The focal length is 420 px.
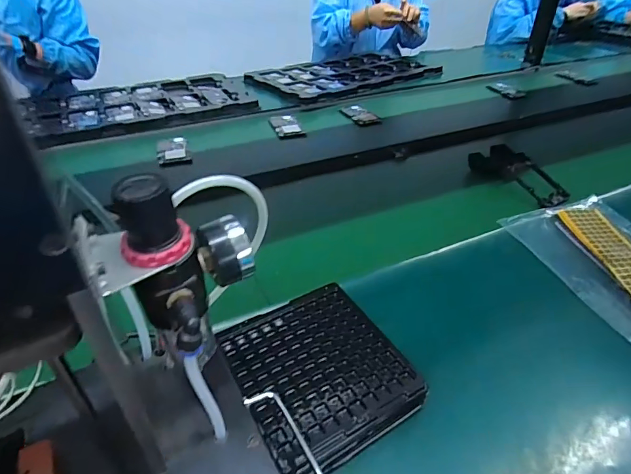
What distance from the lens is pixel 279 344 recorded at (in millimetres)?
431

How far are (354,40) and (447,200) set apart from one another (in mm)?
1042

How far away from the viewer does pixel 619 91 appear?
181.5cm

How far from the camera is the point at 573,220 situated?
645mm

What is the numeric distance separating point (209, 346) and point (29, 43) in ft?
4.040

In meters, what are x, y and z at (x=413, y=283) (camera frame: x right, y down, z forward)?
(0.137, 0.064, 0.583)

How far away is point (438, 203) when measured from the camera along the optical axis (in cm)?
78.9

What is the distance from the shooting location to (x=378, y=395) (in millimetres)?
388

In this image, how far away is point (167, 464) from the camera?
0.877ft

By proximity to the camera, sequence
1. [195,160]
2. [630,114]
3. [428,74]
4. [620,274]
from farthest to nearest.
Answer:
[428,74] → [630,114] → [195,160] → [620,274]

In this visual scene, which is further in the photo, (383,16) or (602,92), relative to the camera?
(602,92)

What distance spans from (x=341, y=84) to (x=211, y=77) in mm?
387

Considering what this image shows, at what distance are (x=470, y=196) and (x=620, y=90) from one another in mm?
1548

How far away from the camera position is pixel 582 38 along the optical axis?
5.854 ft

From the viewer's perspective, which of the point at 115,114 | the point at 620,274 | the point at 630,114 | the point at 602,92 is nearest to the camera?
the point at 620,274

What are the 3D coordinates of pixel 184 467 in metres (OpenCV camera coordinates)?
(-0.084, 0.148, 0.269)

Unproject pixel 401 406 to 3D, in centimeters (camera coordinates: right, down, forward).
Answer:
(7.9, 15.6, 38.5)

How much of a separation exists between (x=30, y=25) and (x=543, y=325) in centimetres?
142.2

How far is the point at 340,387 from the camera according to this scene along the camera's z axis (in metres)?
0.393

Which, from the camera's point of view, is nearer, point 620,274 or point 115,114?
point 620,274

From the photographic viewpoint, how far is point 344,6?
1.535 metres

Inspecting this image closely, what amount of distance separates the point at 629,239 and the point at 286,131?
0.685 meters
